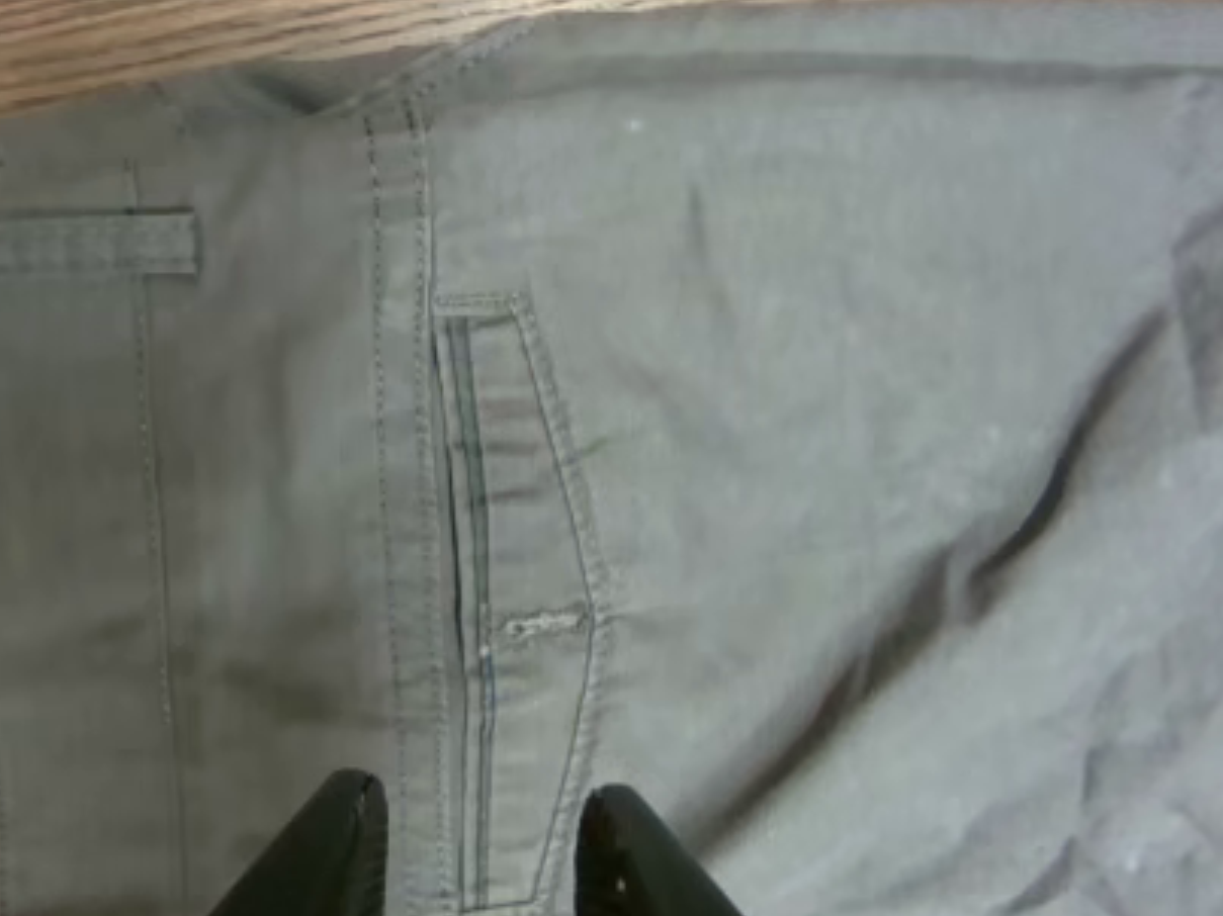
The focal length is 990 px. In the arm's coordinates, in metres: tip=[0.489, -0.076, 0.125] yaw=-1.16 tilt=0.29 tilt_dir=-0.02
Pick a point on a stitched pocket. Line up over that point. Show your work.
Stitched pocket: at (523, 608)
Where the gripper would land: (419, 533)
Error right in the image ≈ 0.021 m
Error up in the image ≈ -0.017 m
Image right, in the arm's axes = (cos(yaw), sin(yaw)) = (cos(-1.16), sin(-1.16)) = (0.399, -0.917)
Image up, in the arm's axes = (-sin(yaw), cos(yaw)) = (0.917, 0.399)
Move = error right × image right + error up × image up = 0.021 × (0.399, -0.917) + (-0.017) × (0.917, 0.399) = (-0.007, -0.026) m
Target = tip + move = (0.489, -0.076) + (-0.007, -0.026) = (0.482, -0.102) m
Distance to move = √((-0.007)² + (-0.026)²) = 0.027 m
Lined up before the move (within 0.02 m)? 0.027 ≥ 0.02, so no
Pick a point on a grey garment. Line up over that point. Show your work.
Grey garment: at (745, 410)
Where the gripper would land: (419, 533)
Error right in the image ≈ 0.069 m
Error up in the image ≈ 0.024 m
Image right, in the arm's axes = (cos(yaw), sin(yaw)) = (cos(-1.16), sin(-1.16)) = (0.399, -0.917)
Image up, in the arm's axes = (-sin(yaw), cos(yaw)) = (0.917, 0.399)
Move = error right × image right + error up × image up = 0.069 × (0.399, -0.917) + 0.024 × (0.917, 0.399) = (0.050, -0.054) m
Target = tip + move = (0.489, -0.076) + (0.050, -0.054) = (0.539, -0.130) m
Distance to move = √(0.050² + (-0.054)²) = 0.074 m
Lined up before the move (within 0.02 m)? 0.074 ≥ 0.02, so no
